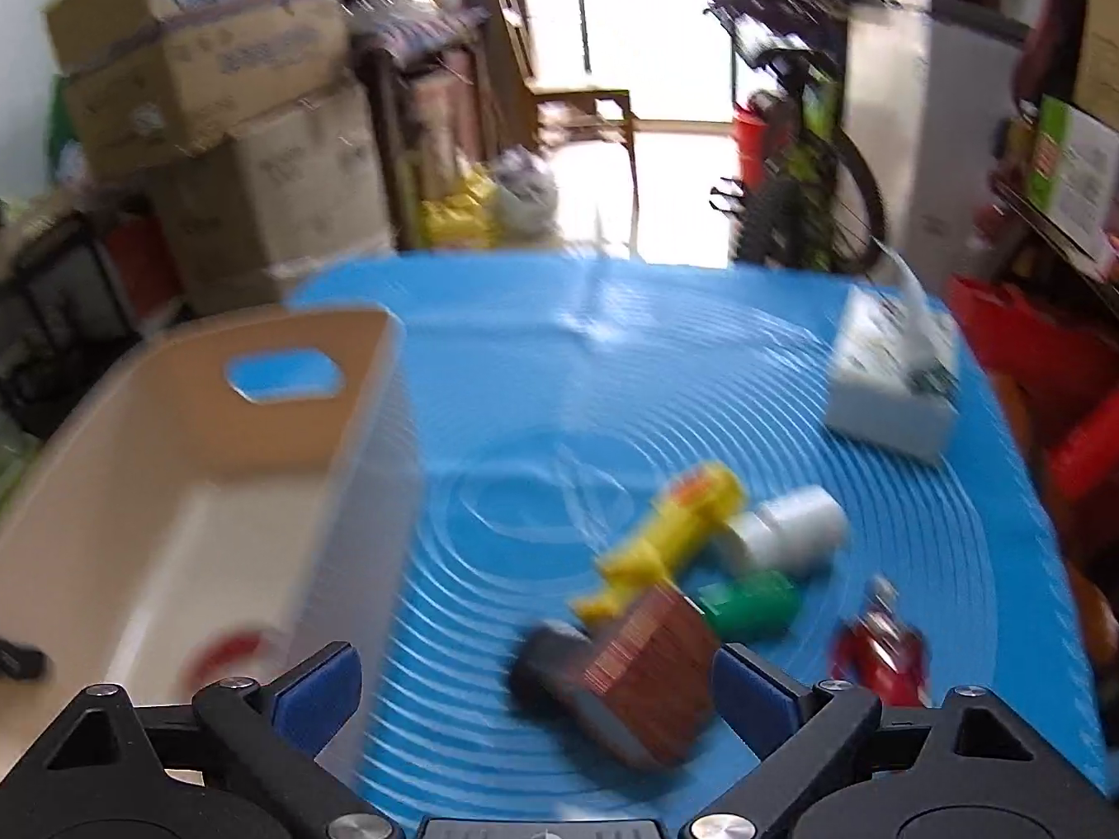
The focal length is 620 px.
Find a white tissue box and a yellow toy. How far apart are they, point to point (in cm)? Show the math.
White tissue box: pixel (890, 381), depth ~ 34.2 cm
Yellow toy: pixel (663, 542), depth ~ 30.0 cm
Gap in the image plane ~ 18.8 cm
Depth gap = 34.2 - 30.0 = 4.2 cm
Distance = sqrt(gap in the image plane**2 + depth gap**2) = sqrt(18.8**2 + 4.2**2) = 19.3 cm
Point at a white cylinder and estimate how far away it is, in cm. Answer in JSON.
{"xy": [791, 530], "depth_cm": 29.5}
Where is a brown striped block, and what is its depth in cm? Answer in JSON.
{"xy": [647, 690], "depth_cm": 23.0}
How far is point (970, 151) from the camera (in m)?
0.922
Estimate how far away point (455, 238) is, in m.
1.424
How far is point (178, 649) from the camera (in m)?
0.311
